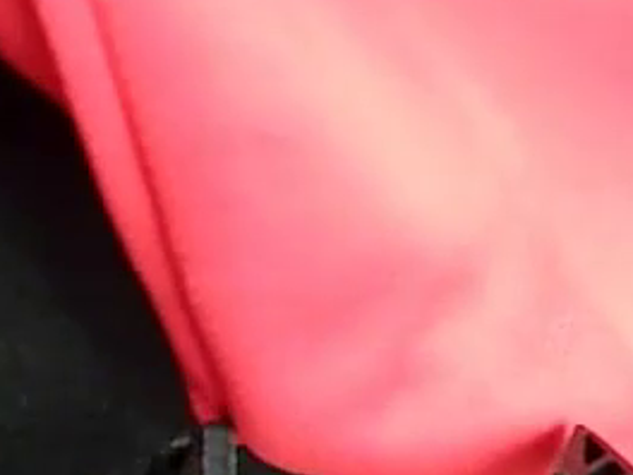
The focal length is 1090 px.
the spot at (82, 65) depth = 106 millimeters
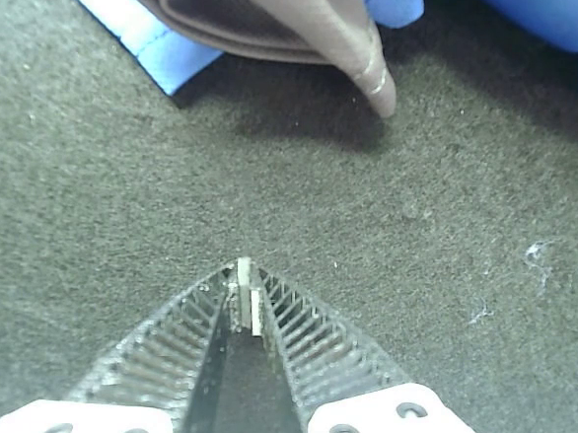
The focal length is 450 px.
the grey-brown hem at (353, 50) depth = 129 millimeters
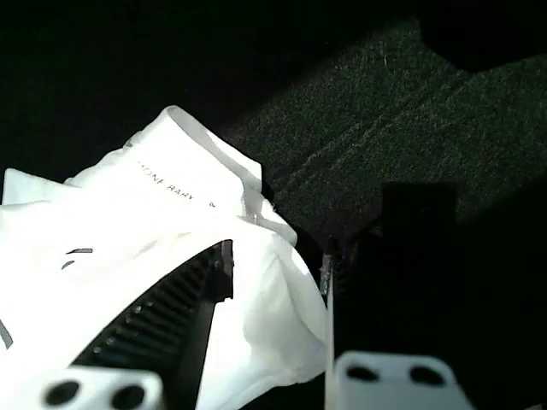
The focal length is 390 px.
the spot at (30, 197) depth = 176 millimeters
